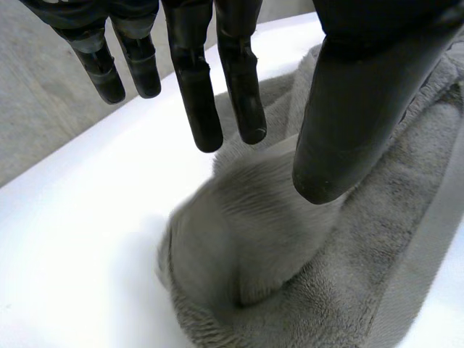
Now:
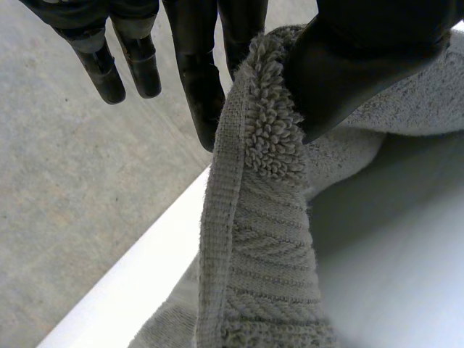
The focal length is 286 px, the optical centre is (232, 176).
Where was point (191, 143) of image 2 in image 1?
[57, 106]
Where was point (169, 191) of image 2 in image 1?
[19, 158]
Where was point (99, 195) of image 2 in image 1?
out of view
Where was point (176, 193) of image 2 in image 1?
[30, 162]
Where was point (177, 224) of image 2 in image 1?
[18, 200]
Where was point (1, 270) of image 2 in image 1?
out of view
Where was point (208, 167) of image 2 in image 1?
[77, 137]
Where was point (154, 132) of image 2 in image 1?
[4, 83]
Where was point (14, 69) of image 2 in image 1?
out of view
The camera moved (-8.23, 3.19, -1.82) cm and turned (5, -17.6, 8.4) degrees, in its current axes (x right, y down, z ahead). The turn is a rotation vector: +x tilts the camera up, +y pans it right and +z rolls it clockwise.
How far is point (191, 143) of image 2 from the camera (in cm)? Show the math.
In image 1: (57, 106)
Lens distortion: small
Without the rotation = (57, 106) rotated by (-5, 17.6, -8.4) degrees = (157, 156)
Disparity in x = 157 - 191 = -34 px
Pixels from centre = 157 - 232 = -75 px
Depth = (focal length * move right - pixels from centre * move ahead) / disparity = (286 * (-8.23) - (-75) * (-1.82)) / (-34) = (-2353.78 - 136.5) / (-34) = -2490.28 / (-34) = 73.2 cm
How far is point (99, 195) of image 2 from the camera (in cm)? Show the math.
In image 1: out of view, so can't triangulate
Depth by eye ~ 61.6 cm
